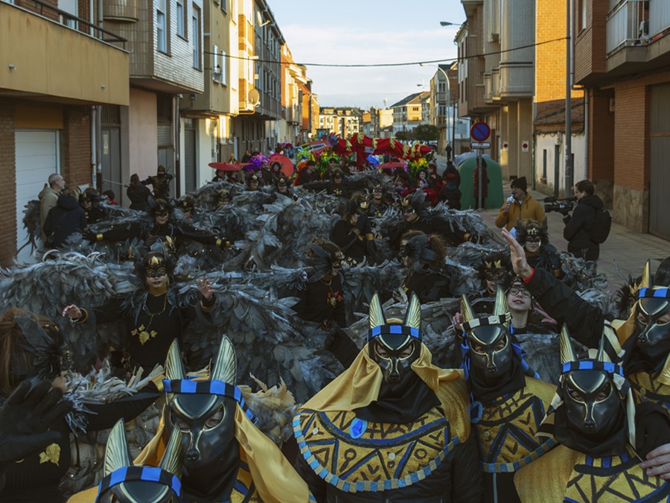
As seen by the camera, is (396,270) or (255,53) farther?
(255,53)

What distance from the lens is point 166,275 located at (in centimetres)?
733

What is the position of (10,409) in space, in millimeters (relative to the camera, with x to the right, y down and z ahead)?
(-1212, 589, 3723)

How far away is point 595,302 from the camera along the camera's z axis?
6.48 m

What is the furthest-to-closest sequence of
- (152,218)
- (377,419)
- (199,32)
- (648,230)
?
(199,32) > (648,230) > (152,218) > (377,419)

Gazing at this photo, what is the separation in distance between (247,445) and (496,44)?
1887 inches

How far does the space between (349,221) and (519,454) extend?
7.21 metres

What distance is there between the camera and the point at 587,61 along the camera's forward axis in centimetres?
2555

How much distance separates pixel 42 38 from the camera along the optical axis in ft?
51.5

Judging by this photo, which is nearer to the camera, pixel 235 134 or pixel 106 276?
pixel 106 276

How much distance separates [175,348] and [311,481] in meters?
1.02

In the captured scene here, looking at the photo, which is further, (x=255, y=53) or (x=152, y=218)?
(x=255, y=53)

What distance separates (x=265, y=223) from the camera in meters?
12.8

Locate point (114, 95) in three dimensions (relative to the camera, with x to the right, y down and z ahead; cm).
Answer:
(-445, -313, 2007)

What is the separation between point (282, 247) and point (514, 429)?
8175mm

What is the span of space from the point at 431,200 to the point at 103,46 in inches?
273

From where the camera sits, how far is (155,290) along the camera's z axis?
730 centimetres

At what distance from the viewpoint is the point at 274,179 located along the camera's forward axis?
20317 millimetres

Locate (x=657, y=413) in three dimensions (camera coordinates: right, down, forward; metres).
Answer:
(1.21, 0.61, 3.71)

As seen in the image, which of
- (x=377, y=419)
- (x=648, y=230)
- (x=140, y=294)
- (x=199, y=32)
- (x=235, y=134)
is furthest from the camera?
(x=235, y=134)

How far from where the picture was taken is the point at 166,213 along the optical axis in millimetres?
11216

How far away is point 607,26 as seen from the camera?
2411 centimetres

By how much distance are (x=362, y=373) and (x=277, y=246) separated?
794cm
